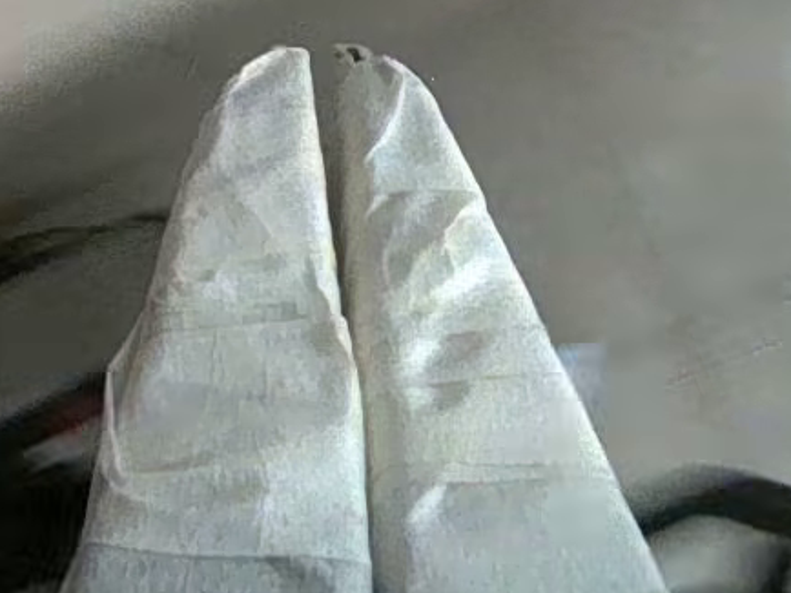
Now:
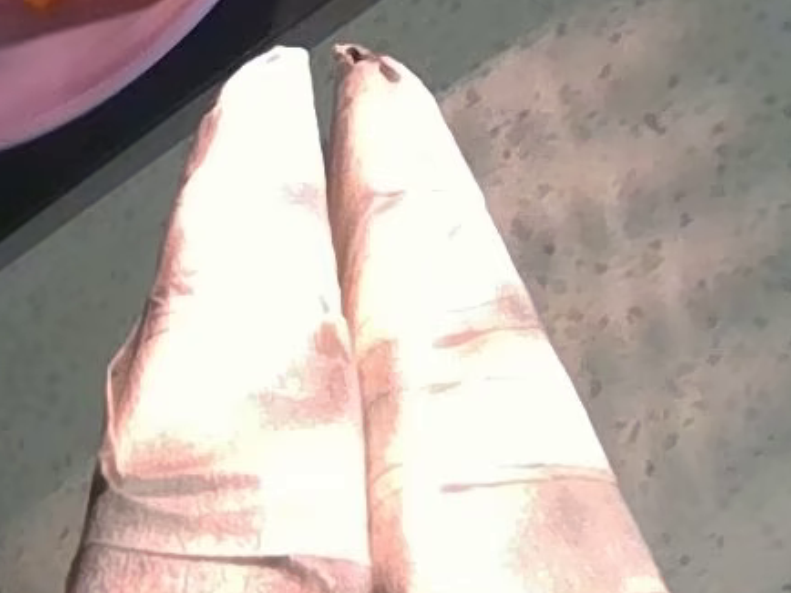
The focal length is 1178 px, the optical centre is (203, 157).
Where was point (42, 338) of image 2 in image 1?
out of view
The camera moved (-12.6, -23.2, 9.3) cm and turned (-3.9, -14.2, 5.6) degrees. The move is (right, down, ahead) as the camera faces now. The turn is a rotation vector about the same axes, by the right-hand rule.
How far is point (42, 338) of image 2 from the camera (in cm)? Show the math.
In image 1: out of view, so can't triangulate
Estimated depth ≈ 32.3 cm
